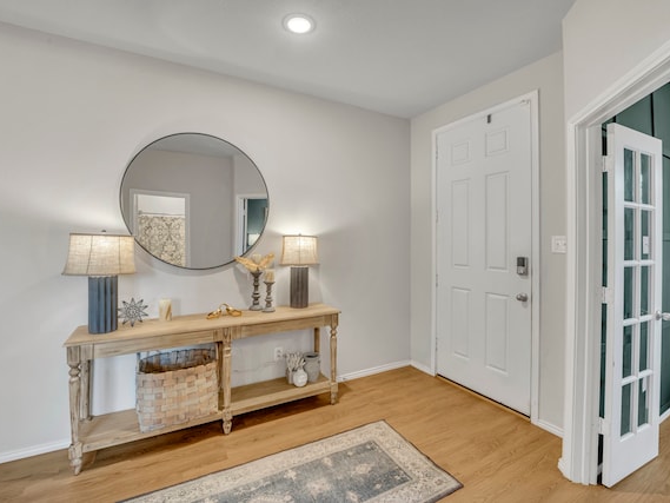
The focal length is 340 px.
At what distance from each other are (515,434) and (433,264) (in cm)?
150

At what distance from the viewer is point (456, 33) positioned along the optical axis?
81.2 inches

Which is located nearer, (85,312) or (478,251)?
(85,312)

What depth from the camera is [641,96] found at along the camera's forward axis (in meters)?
1.38

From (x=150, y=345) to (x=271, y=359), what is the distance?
1011mm

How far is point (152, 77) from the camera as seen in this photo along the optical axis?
237 cm

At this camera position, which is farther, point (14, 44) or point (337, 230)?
point (337, 230)

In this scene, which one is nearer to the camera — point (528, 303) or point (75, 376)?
point (75, 376)

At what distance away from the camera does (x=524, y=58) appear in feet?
7.63

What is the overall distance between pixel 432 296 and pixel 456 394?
0.88 m

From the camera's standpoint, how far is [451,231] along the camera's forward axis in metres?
3.06

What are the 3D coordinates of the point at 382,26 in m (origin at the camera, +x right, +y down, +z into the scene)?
(0.28, -1.32, 2.00)

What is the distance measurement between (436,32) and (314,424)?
8.78 ft

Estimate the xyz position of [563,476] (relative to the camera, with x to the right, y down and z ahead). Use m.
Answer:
(1.24, 1.22, 1.82)

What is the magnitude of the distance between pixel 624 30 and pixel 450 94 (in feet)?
5.44

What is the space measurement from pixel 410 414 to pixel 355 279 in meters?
1.22

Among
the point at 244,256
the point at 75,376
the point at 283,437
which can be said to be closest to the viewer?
the point at 75,376

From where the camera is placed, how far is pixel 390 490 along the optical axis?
5.71 feet

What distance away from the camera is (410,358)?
3.54 m

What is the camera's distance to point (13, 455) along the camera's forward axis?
6.68 ft

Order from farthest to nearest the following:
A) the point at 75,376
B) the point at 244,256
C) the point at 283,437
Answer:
the point at 244,256 > the point at 283,437 > the point at 75,376

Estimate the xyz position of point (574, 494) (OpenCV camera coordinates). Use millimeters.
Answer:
(1209, 1225, 1696)

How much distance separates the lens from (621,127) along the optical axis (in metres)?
1.76
